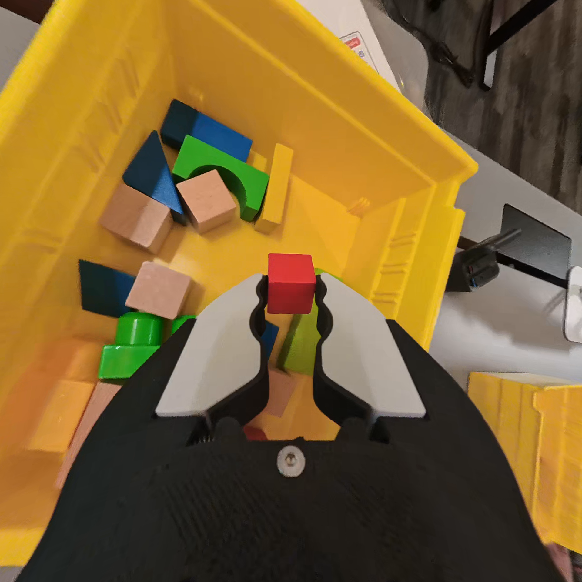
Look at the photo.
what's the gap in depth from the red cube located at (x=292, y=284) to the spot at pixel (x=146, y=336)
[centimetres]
Around 3.2 centimetres.

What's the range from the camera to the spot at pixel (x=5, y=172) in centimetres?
Around 8.4 centimetres.

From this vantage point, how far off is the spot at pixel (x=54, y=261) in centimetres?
Around 12.2 centimetres.

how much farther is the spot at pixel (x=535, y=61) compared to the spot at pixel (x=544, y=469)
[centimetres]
Around 122.8 centimetres.

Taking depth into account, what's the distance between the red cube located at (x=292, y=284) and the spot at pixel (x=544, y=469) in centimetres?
Around 65.8 centimetres.

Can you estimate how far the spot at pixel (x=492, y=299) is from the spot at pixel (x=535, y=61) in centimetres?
Around 240.4 centimetres.

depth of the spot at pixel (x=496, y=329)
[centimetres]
Around 44.8 centimetres.

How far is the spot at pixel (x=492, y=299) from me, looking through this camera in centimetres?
Around 44.3 centimetres.

